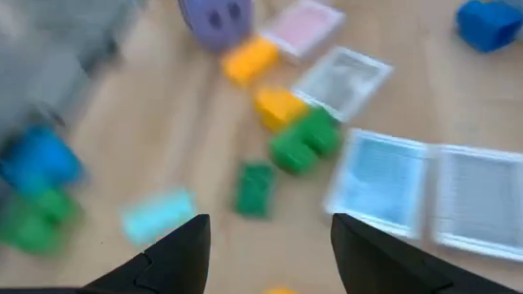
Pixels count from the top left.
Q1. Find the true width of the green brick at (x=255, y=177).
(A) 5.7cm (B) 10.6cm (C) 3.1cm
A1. C

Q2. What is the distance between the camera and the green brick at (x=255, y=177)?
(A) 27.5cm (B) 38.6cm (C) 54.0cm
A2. A

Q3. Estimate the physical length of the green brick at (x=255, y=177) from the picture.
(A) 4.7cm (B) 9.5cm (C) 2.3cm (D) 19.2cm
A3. A

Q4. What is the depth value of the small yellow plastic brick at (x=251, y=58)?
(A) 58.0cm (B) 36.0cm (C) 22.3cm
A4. B

